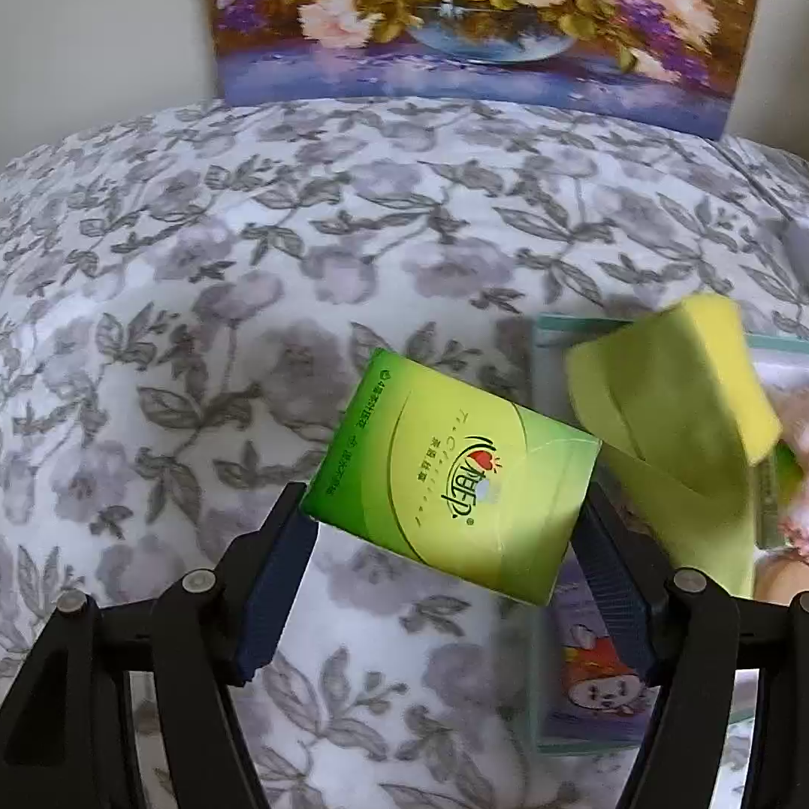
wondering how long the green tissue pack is 6.2 cm
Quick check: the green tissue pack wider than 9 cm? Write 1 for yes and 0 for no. 0
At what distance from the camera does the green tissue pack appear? 10.4 cm
